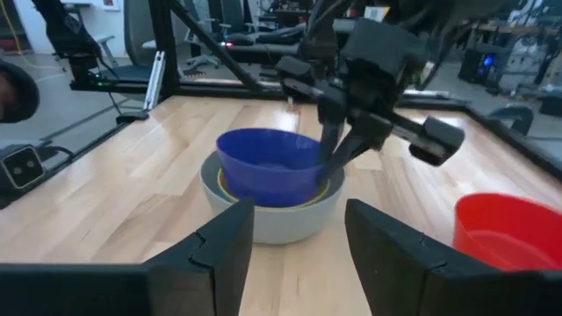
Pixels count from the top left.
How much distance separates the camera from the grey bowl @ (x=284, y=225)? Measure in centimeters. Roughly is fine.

The camera is 27 cm from the grey bowl @ (x=284, y=225).

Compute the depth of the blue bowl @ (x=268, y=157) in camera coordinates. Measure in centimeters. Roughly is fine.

About 36 cm from the camera.

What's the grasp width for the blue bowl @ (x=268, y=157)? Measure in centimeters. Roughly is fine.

Somewhere near 10 cm.

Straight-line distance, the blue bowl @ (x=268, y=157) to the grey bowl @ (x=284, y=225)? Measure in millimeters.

Straight line: 108 mm.

